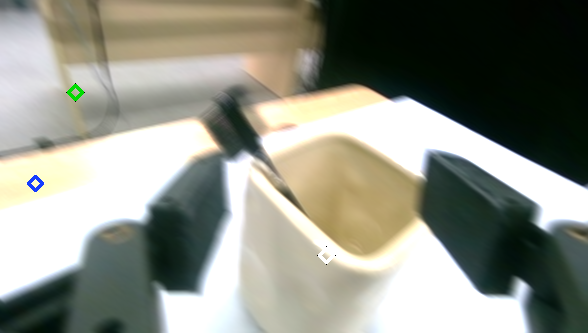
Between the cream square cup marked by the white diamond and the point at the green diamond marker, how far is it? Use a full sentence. In the real scene, the point at the green diamond marker and the cream square cup marked by the white diamond are separated by 2065 mm, point to point.
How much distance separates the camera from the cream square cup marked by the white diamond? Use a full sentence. The cream square cup marked by the white diamond sits 110 mm from the camera.
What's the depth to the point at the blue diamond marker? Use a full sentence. The point at the blue diamond marker lies at roughly 275 mm from the camera.
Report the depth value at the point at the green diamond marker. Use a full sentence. Seen from the camera, the point at the green diamond marker lies at a depth of 1690 mm.
